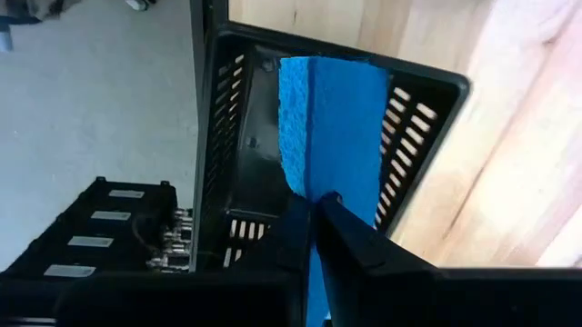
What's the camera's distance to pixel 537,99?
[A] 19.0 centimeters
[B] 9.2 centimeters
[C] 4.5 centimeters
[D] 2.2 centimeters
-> A
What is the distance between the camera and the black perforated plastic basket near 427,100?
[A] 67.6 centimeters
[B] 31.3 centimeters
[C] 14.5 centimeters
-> C
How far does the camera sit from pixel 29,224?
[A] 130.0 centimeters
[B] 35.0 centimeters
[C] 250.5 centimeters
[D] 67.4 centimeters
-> A
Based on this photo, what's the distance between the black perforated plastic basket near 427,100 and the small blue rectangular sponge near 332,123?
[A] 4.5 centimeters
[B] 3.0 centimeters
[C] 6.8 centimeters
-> C
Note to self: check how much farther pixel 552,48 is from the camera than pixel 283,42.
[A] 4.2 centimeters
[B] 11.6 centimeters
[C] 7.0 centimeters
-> A
